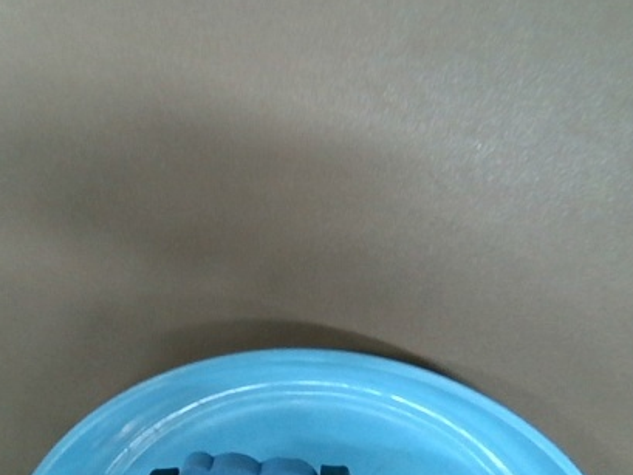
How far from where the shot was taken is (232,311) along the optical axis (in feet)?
0.60

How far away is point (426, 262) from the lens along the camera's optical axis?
0.587 feet

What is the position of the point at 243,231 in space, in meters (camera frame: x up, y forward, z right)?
(0.002, 0.180, -0.022)

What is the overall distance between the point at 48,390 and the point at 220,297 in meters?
0.07

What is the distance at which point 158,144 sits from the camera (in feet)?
0.58

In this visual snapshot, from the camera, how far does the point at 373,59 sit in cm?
17.2

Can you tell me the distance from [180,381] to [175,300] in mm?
28

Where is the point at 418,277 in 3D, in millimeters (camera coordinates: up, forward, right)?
(-12, 180, 30)

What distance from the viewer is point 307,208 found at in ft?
0.58

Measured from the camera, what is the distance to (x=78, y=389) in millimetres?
188

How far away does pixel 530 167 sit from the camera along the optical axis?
0.572 ft

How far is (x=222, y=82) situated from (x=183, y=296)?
65 millimetres

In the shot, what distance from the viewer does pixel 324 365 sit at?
0.16 m

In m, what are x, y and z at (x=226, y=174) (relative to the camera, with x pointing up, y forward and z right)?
(0.018, 0.178, -0.027)

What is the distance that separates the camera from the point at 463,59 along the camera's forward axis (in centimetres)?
17.1

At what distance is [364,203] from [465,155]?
3.1 centimetres

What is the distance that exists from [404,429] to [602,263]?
0.07 meters

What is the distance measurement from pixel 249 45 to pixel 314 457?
0.12 m
